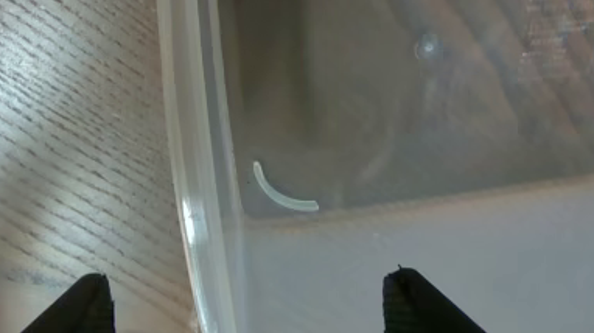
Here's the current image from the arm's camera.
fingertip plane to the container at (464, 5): 5in
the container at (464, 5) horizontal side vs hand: right
